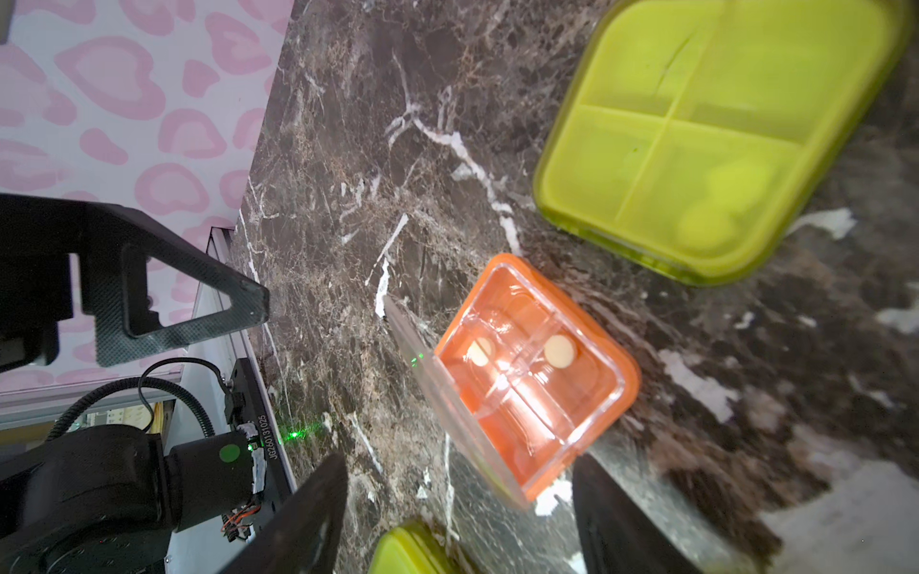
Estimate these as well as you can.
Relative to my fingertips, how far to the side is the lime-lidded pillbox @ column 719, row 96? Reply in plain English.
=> Should be 0.066 meters to the right.
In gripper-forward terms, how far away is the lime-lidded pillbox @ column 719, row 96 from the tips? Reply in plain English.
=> Looks like 0.031 meters.
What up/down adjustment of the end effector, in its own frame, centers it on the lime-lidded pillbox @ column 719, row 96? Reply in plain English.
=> Around 0.092 meters up, I think.
